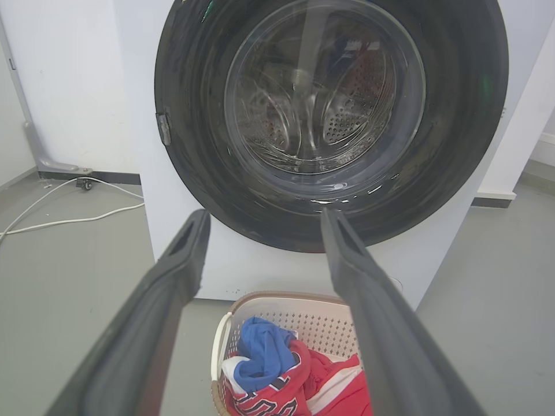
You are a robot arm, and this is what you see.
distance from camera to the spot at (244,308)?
0.529 m
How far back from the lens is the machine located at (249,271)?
0.615 m
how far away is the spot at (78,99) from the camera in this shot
0.980 m
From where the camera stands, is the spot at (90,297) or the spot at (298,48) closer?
The spot at (298,48)
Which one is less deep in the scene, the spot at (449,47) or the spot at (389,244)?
The spot at (449,47)
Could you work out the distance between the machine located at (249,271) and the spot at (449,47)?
0.518 m
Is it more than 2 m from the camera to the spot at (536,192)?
No
